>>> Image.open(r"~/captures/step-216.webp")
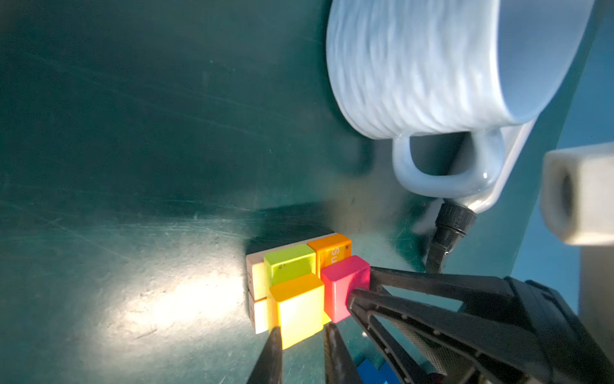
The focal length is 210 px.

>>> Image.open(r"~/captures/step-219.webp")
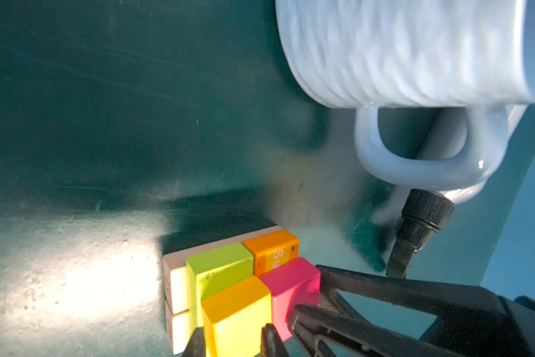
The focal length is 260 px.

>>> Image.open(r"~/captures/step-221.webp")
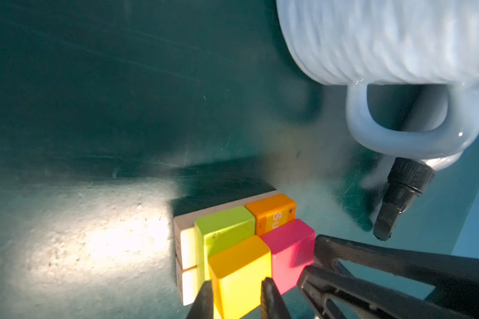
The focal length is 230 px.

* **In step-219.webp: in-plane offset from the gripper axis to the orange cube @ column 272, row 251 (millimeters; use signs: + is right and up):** (22, 2)
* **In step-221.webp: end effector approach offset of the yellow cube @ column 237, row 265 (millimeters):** 18
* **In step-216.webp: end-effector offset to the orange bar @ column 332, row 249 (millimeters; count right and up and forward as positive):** (21, 3, 55)
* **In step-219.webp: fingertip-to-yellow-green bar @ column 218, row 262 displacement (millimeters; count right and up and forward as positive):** (-6, 5, 33)
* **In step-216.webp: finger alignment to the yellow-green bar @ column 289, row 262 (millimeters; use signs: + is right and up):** (-7, 6)
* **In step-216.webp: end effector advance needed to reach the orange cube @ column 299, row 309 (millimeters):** 24
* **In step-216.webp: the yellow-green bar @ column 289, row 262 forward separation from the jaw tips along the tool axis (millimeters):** 40
